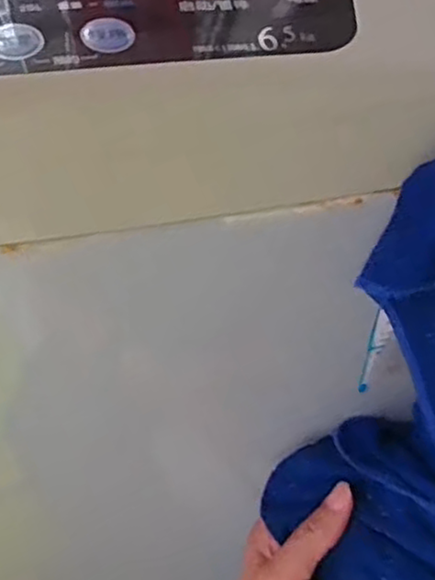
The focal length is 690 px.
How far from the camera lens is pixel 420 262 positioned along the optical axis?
302mm

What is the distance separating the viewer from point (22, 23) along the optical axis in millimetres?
264

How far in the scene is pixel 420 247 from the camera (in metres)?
0.301

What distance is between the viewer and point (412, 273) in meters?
0.304

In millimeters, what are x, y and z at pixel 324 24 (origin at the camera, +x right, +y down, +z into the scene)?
(45, -111, 281)

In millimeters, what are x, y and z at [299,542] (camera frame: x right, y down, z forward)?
(43, 129, 355)

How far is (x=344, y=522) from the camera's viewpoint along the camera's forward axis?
35.5 centimetres

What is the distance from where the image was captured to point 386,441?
386 mm

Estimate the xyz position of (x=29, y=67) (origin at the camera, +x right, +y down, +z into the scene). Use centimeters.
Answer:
(-6.8, -8.1, 25.0)

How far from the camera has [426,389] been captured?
0.348 meters

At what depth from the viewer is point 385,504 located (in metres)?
0.362

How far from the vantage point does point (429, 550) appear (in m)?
0.351
